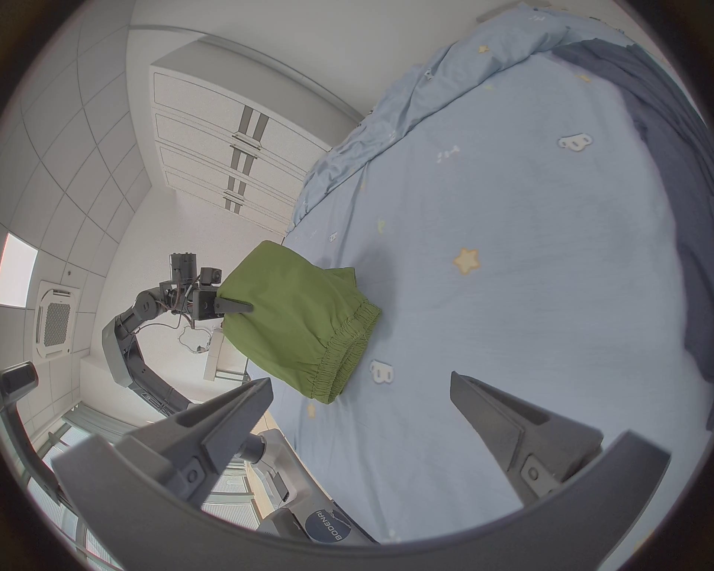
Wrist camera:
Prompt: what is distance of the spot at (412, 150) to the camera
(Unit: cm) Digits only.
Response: 41

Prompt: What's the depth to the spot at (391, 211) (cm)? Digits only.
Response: 39

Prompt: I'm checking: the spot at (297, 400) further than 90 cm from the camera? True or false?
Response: false

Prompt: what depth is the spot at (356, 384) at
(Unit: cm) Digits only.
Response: 31

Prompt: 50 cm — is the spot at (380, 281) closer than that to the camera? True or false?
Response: true

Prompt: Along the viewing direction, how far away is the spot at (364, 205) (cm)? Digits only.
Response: 50

